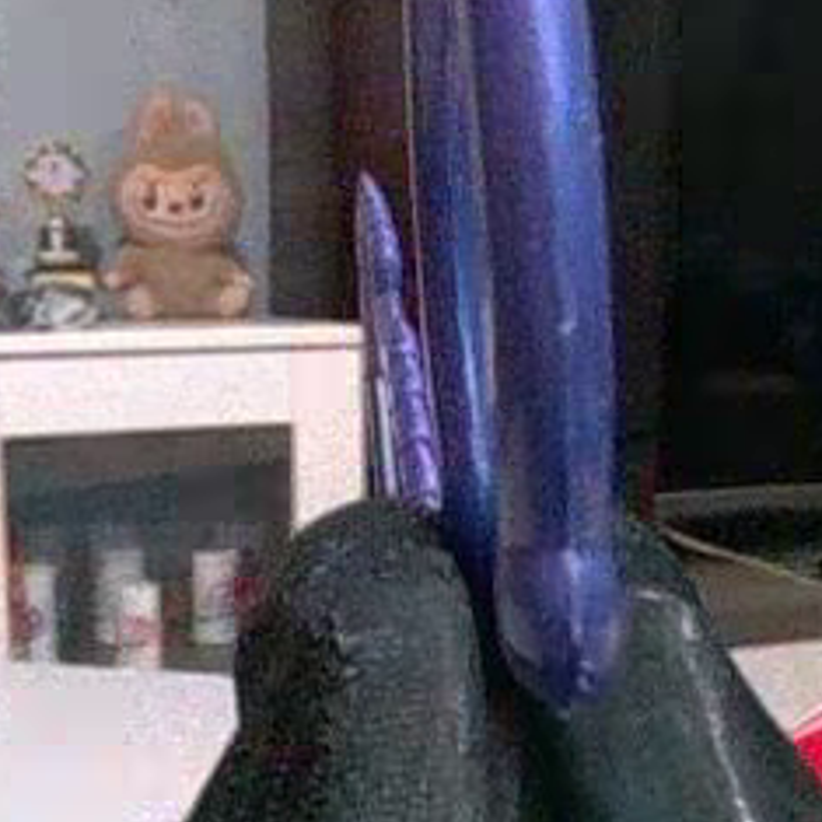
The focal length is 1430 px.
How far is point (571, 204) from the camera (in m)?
0.066
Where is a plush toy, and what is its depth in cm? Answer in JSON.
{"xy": [180, 201], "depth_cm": 139.1}
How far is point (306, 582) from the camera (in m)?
0.079
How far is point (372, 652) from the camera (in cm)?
7.1
